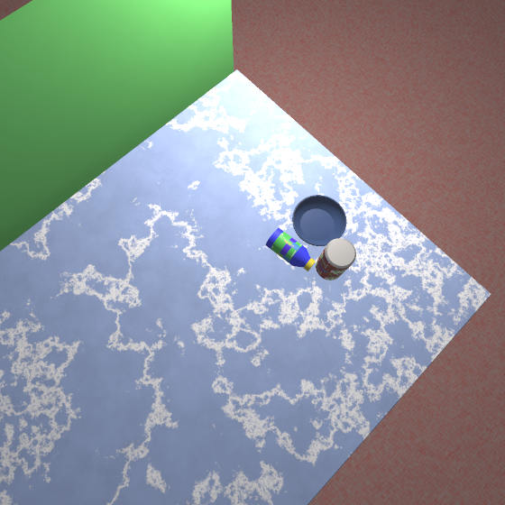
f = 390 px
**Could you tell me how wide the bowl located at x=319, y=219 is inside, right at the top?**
12 cm

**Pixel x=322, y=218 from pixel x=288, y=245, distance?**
13 cm

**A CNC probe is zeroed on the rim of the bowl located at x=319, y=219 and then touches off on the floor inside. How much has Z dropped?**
3 cm

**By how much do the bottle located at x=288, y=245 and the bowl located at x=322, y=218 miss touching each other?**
1 cm

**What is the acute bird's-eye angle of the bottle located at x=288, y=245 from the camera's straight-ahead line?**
55 degrees

